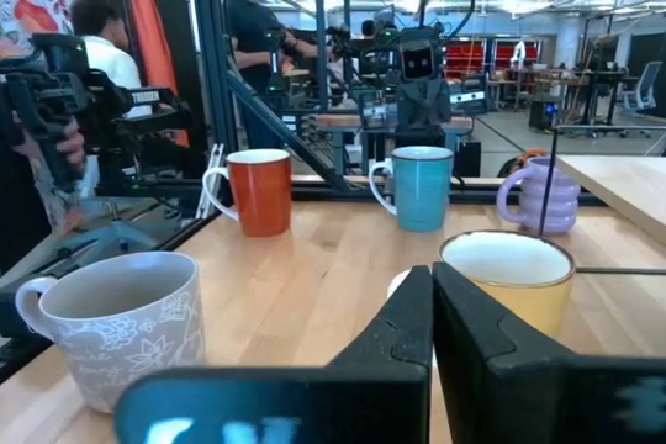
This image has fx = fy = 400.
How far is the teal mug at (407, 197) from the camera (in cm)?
63.4
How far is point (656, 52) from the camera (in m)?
4.584
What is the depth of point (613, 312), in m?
0.424
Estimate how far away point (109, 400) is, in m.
0.281
